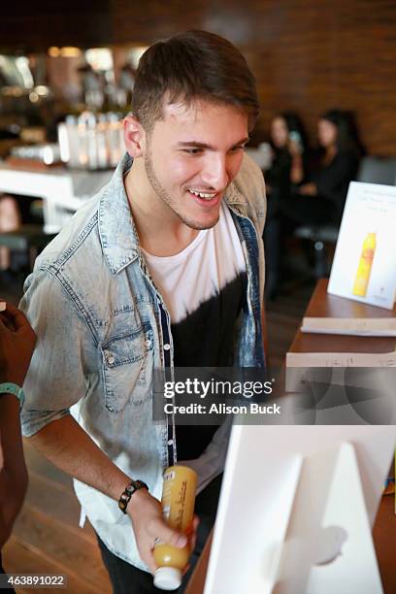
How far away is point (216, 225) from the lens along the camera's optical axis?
142 centimetres

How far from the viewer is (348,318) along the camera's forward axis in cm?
159

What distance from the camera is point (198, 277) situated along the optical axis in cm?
134

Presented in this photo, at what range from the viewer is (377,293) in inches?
65.0

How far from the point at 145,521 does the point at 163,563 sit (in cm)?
14

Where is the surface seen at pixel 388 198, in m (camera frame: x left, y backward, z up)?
(-0.48, -1.59, 0.25)

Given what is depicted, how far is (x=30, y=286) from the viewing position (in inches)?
44.7

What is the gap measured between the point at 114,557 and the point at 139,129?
86cm

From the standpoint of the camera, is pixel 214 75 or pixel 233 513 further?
pixel 214 75

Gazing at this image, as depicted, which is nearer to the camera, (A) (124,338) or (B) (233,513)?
(B) (233,513)

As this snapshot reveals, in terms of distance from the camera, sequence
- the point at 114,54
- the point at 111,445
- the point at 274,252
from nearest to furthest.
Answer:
1. the point at 111,445
2. the point at 274,252
3. the point at 114,54

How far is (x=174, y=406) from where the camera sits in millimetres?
1280

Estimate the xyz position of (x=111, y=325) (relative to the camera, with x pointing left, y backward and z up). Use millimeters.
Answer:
(160, -1167, -53)

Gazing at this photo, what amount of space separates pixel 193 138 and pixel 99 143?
3193 mm

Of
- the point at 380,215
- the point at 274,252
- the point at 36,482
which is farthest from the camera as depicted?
the point at 274,252

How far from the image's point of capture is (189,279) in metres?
1.33

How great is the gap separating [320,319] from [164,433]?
0.54 m

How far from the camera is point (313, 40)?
5.03m

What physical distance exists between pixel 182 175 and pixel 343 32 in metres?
4.33

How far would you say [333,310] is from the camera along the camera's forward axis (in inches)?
65.7

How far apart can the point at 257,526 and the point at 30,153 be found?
4665 millimetres

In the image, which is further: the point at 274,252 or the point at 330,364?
the point at 274,252

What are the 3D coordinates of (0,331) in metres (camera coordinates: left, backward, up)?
(0.29, -0.93, -0.05)
